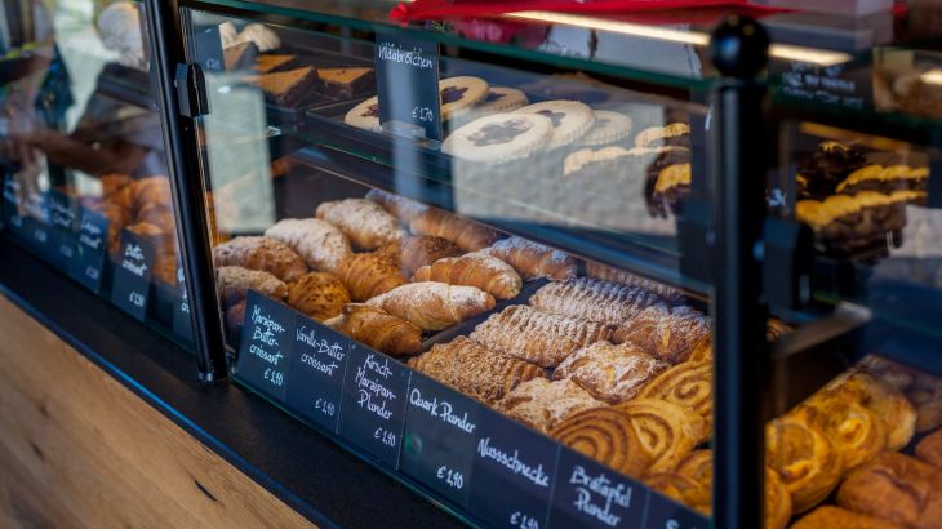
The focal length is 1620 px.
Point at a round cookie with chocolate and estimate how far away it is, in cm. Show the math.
Location: (500, 137)
Edges: (441, 147), (551, 128)
Size in the image = √((551 − 441)² + (147 − 128)²) = 112 px
Real size ≈ 9.7 cm
Depth = focal length × real size / size in the image = 1620 × 9.7 / 112 = 140.3 cm
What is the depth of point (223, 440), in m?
1.534
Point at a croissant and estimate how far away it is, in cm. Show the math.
Location: (434, 303)
Edges: (367, 302), (493, 303)
Size in the image = √((493 − 367)² + (303 − 302)²) = 126 px
Real size ≈ 12.2 cm
Depth = focal length × real size / size in the image = 1620 × 12.2 / 126 = 156.9 cm
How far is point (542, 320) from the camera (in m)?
1.504
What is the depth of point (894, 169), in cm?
122.3
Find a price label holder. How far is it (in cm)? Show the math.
Location: (440, 438)
Edges: (430, 378), (453, 502)
Size in the image = √((453 − 430)² + (502 − 378)²) = 126 px
Real size ≈ 10.6 cm
Depth = focal length × real size / size in the image = 1620 × 10.6 / 126 = 136.3 cm
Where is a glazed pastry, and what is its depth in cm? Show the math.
Location: (537, 334)
Edges: (472, 332), (608, 337)
Size in the image = √((608 − 472)² + (337 − 332)²) = 136 px
Real size ≈ 12.5 cm
Depth = focal length × real size / size in the image = 1620 × 12.5 / 136 = 148.9 cm
